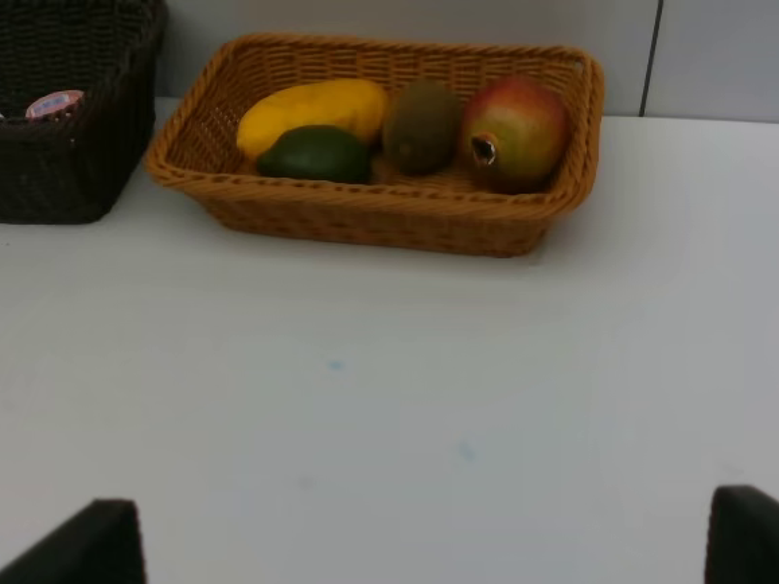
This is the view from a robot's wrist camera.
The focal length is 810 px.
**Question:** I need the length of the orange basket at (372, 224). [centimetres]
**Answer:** 29.8 cm

